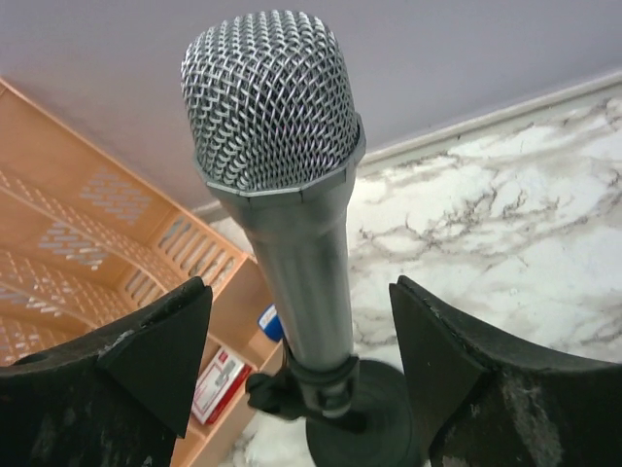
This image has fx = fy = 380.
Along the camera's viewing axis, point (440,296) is 36.6 cm out.
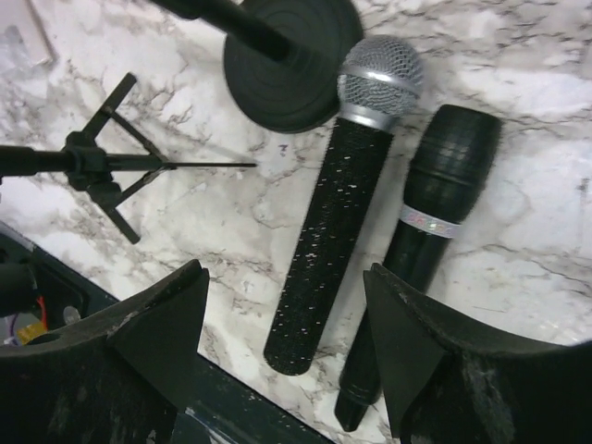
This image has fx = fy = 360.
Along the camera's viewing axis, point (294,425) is 31.0 cm out.
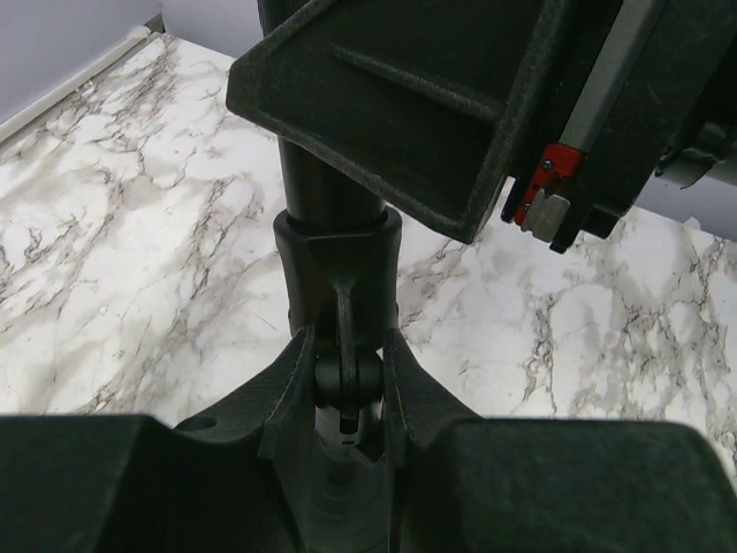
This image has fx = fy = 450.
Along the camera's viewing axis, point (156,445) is 4.1 cm out.
